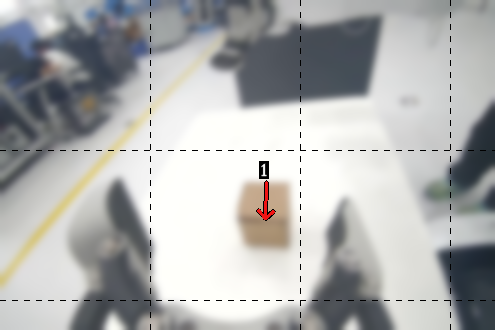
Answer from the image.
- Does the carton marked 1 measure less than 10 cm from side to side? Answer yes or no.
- yes
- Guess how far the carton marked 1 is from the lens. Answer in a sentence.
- The carton marked 1 has a depth from the camera of 32.2 cm.
